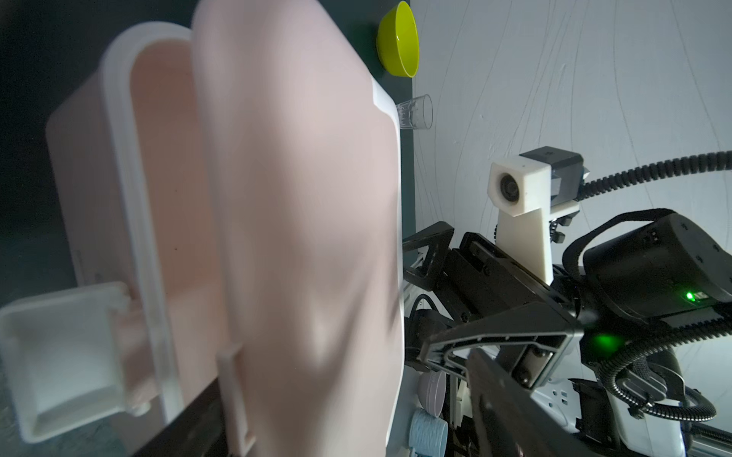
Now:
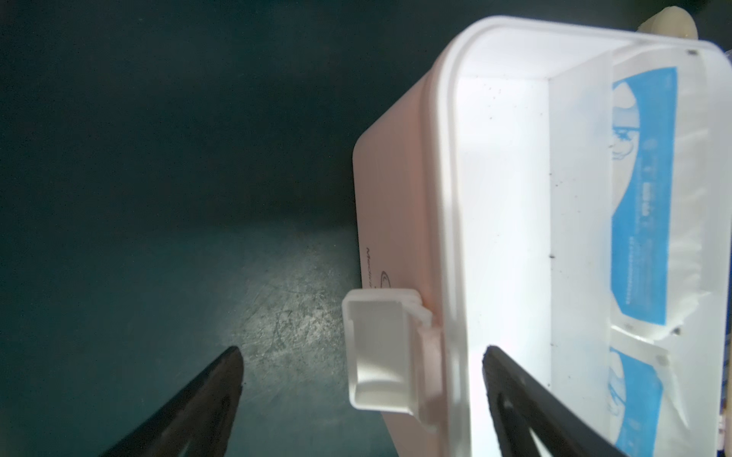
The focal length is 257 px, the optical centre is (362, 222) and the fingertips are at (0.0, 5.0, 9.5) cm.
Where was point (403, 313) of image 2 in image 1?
[101, 309]
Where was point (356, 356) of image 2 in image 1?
[30, 381]
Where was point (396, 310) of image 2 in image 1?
[92, 308]
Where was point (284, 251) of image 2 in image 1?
out of view
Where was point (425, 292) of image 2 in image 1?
[131, 281]
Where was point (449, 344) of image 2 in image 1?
[149, 321]
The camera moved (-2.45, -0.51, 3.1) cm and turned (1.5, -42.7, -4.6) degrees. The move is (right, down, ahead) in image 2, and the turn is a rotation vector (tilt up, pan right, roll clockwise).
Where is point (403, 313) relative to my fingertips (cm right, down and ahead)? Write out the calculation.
Match in image 1: (101, 309)
Lens distortion: small
With the camera's turn undone = (101, 309) rotated by (-1.5, 42.7, 4.6) degrees = (345, 281)
Parallax in x = 345 − 403 = -58 px
Pixels from centre = 345 − 362 = -17 px
Depth = (focal length × move right − pixels from centre × move ahead) ÷ parallax = (257 × (-2.45) − (-17) × 3.1) ÷ (-58) = (-629.65 − (-52.7)) ÷ (-58) = -576.95 ÷ (-58) = 9.9 cm
Right of the camera ≈ 1.6 cm
Down from the camera ≈ 3.3 cm
Offset = (right, down, depth) − fingertips = (1.6, 3.3, 9.9) − (0.0, 5.0, 9.5) = (1.6, -1.7, 0.4) cm
Between the fingers? maybe
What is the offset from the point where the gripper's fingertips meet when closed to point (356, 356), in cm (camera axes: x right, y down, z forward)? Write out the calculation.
Match in image 1: (30, 381)
Lens distortion: small
With the camera's turn undone = (30, 381) rotated by (-1.5, 42.7, 4.6) degrees = (311, 315)
Parallax in x = 311 − 356 = -45 px
Pixels from centre = 311 − 362 = -51 px
Depth = (focal length × move right − pixels from centre × move ahead) ÷ parallax = (257 × (-2.45) − (-51) × 3.1) ÷ (-45) = (-629.65 − (-158.1)) ÷ (-45) = -471.55 ÷ (-45) = 10.5 cm
Right of the camera ≈ -0.2 cm
Down from the camera ≈ 5.2 cm
Offset = (right, down, depth) − fingertips = (-0.2, 5.2, 10.5) − (0.0, 5.0, 9.5) = (-0.2, 0.2, 1.0) cm
Between the fingers? maybe
